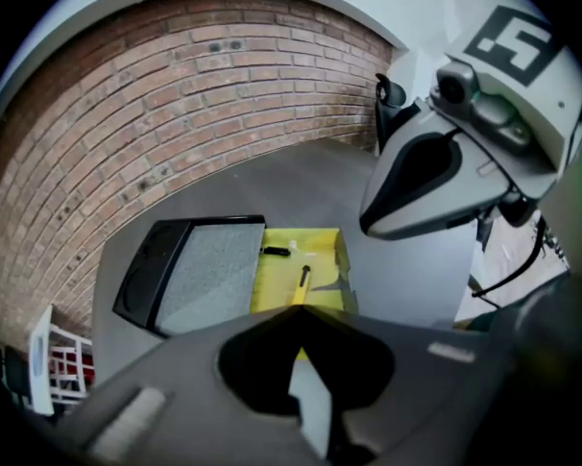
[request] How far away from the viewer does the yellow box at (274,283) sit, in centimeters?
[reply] 24
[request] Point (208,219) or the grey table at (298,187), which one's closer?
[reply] point (208,219)
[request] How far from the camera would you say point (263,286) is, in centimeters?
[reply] 23
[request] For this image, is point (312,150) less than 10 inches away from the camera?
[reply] No.
